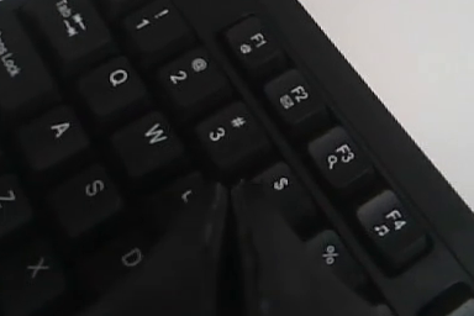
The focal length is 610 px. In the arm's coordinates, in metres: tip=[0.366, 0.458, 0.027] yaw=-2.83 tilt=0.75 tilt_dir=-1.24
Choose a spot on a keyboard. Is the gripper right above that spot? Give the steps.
Keyboard: at (14, 161)
Going straight down, the gripper lands at: (224, 277)
Error right in the picture: about -0.053 m
Error up in the picture: about 0.025 m
Picture right, in the arm's axes = (cos(yaw), sin(yaw)) = (cos(-2.83), sin(-2.83)) = (-0.952, -0.307)
Picture up, in the arm's axes = (-sin(yaw), cos(yaw)) = (0.307, -0.952)
Move = error right * picture right + error up * picture up = -0.053 * (-0.952, -0.307) + 0.025 * (0.307, -0.952) = (0.058, -0.008) m
Target = tip + move = (0.366, 0.458) + (0.058, -0.008) = (0.424, 0.450) m
Length of the move = sqrt(0.058^2 + (-0.008)^2) = 0.059 m
Lined up (within 0.02 m)? 0.059 >= 0.02, so no
